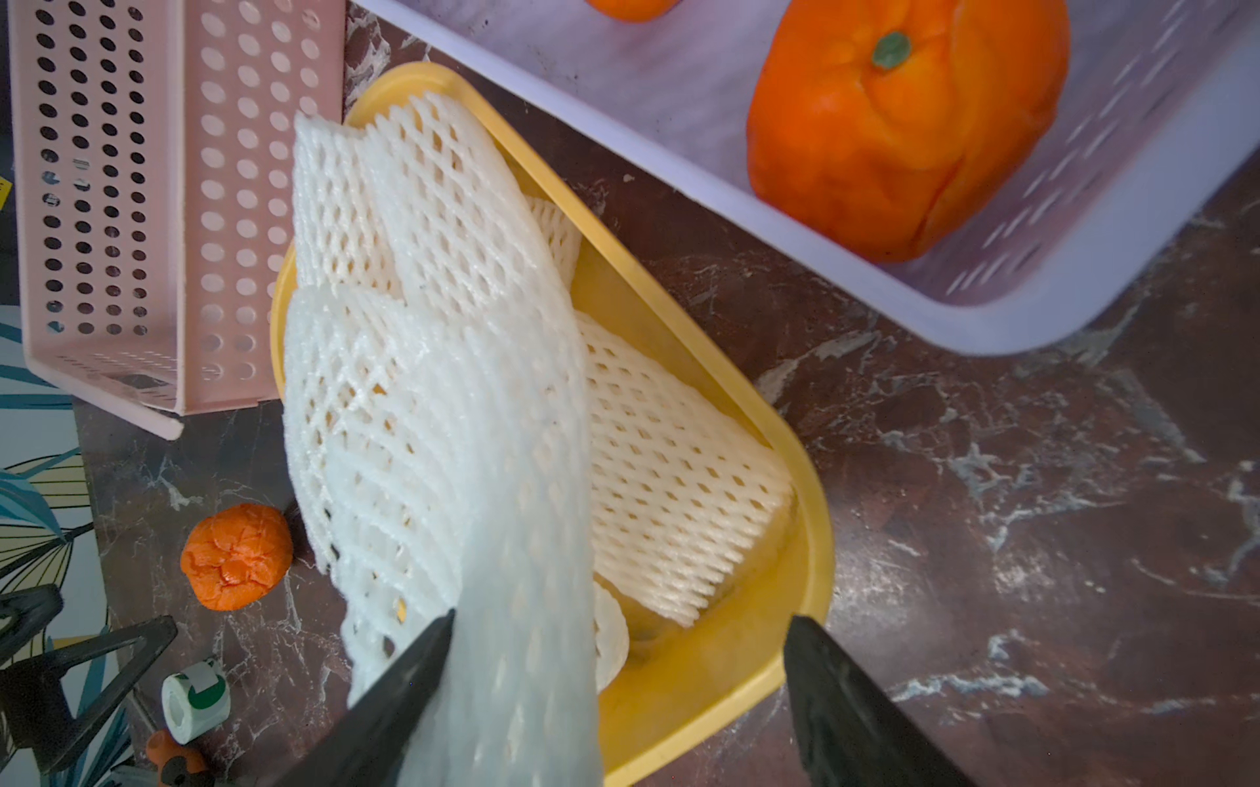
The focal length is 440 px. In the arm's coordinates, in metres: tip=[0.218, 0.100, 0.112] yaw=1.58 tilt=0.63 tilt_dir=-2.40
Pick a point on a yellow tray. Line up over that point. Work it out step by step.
Yellow tray: pixel (706, 692)
Spot straight below the gripper: (621, 640)
Gap right in the image ≈ 0.006 m
Gap up in the image ≈ -0.037 m
Image right, in the arm's axes = (cos(yaw), sin(yaw)) = (cos(1.58), sin(1.58)) = (-0.009, 1.000)
Image up, in the arm's axes = (-sin(yaw), cos(yaw)) = (-1.000, -0.009)
Move = gap right × image right + gap up × image up = 0.006 × (-0.009, 1.000) + (-0.037) × (-1.000, -0.009) = (0.037, 0.006) m
Goal = tip + move = (0.218, 0.100) + (0.037, 0.006) = (0.255, 0.106) m
Distance to move = √(0.037² + 0.006²) = 0.037 m
Lined up to begin with (within 0.02 m)? 0.037 ≥ 0.02, so no
